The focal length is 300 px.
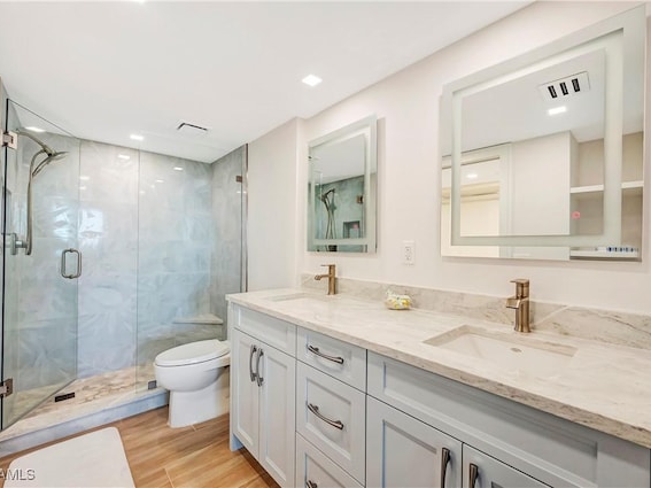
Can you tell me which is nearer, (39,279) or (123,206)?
(39,279)

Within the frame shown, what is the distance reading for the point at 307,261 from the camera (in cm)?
223

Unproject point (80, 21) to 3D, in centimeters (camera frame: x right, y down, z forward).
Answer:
(-103, -94, 127)

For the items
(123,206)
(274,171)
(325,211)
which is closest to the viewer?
(325,211)

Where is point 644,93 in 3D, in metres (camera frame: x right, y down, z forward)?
(1.00, -0.47, 0.96)

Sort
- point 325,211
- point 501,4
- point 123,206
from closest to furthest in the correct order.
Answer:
point 501,4 → point 325,211 → point 123,206

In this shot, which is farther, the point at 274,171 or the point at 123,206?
the point at 123,206

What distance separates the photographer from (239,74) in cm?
167

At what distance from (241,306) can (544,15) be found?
1895mm

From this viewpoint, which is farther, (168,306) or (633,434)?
(168,306)

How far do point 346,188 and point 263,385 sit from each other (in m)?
1.23

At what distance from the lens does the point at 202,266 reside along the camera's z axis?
10.7ft

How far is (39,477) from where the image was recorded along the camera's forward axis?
5.13 ft

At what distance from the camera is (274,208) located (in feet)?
8.01

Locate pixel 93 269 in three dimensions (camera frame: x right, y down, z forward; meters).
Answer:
(-2.13, 0.23, 2.76)

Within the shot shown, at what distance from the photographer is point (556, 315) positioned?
1.10 meters

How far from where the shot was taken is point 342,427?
1.13m

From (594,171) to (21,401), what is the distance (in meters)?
3.47

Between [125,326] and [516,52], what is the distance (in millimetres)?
3542

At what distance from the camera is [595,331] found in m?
1.02

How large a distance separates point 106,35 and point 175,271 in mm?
2258

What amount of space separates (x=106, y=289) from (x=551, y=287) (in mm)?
3366

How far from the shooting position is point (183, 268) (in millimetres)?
3187
